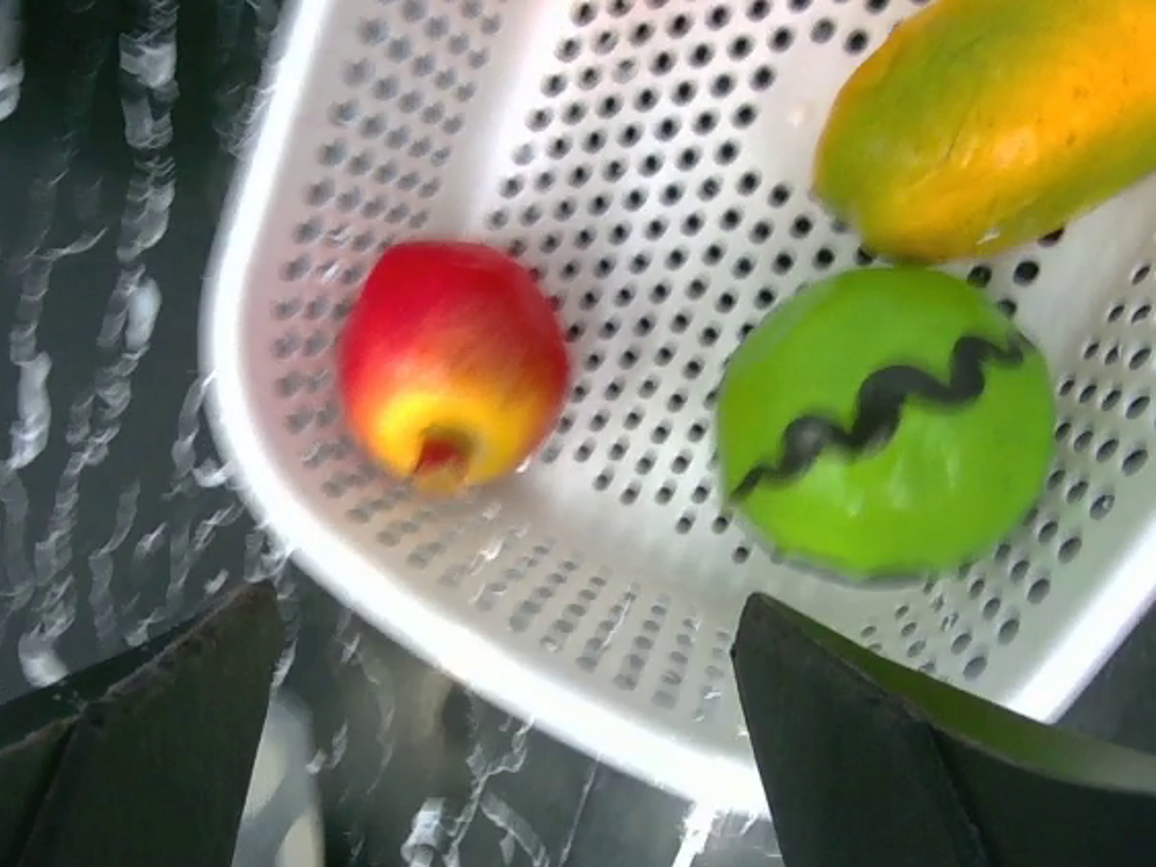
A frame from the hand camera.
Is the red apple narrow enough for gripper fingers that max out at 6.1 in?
Yep
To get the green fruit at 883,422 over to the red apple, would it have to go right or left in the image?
Left
